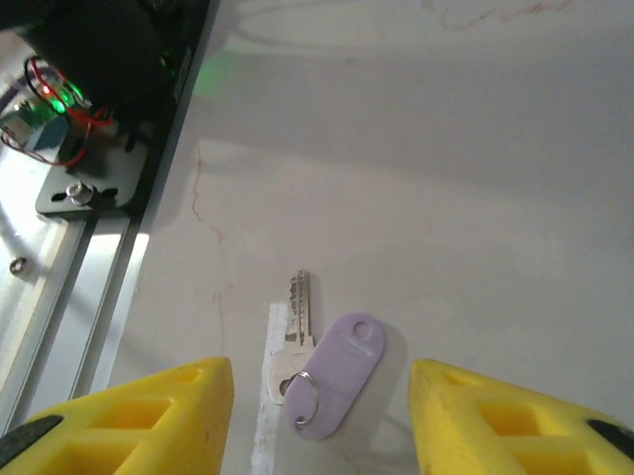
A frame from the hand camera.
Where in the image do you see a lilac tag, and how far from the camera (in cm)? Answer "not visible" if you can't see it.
(x=332, y=371), 14.2 centimetres
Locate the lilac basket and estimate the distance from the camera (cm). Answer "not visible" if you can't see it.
not visible
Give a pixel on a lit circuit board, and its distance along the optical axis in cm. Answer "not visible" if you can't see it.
(x=51, y=96), 24.9 centimetres
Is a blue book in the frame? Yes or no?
no
